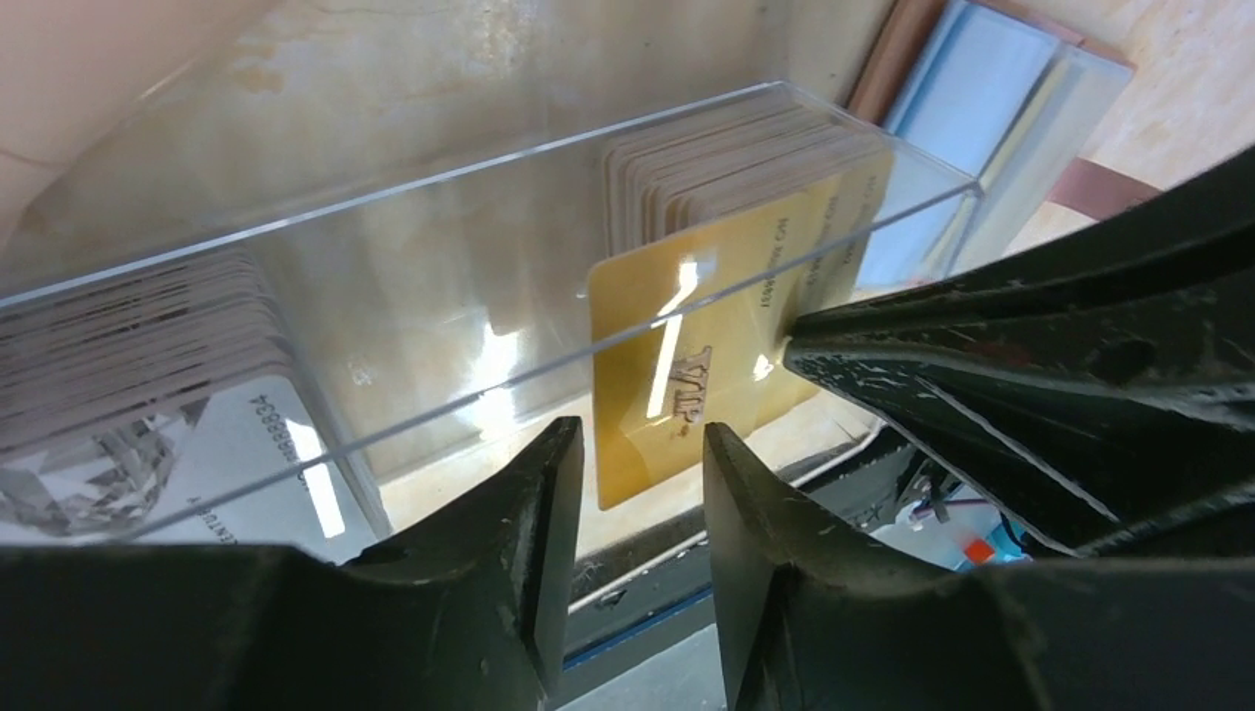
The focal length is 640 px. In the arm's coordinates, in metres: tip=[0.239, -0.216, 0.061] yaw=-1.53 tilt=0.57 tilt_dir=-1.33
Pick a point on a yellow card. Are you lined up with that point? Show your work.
Yellow card: at (694, 374)
Going straight down, the gripper lands at: (624, 420)
Error right in the picture ≈ 0.020 m
Error up in the picture ≈ 0.005 m
Picture right, in the arm's axes = (cos(yaw), sin(yaw)) = (cos(-1.53), sin(-1.53)) = (0.041, -0.999)
Picture up, in the arm's axes = (-sin(yaw), cos(yaw)) = (0.999, 0.041)
Move = error right × picture right + error up × picture up = 0.020 × (0.041, -0.999) + 0.005 × (0.999, 0.041) = (0.006, -0.020) m
New position = tip + move = (0.239, -0.216) + (0.006, -0.020) = (0.245, -0.236) m
Length of the move = √(0.006² + (-0.020)²) = 0.021 m
Lined up (within 0.02 m)? 0.021 ≥ 0.02, so no
